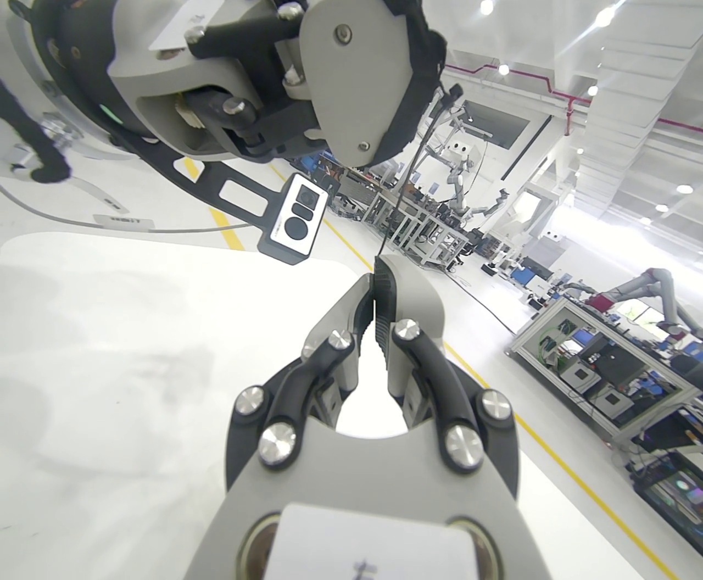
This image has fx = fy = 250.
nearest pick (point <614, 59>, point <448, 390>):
Point <448, 390>
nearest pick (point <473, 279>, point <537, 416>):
Point <537, 416>
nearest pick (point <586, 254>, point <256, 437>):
Point <256, 437>
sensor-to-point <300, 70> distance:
0.09 meters
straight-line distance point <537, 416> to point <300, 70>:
2.80 meters
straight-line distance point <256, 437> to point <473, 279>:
5.69 meters
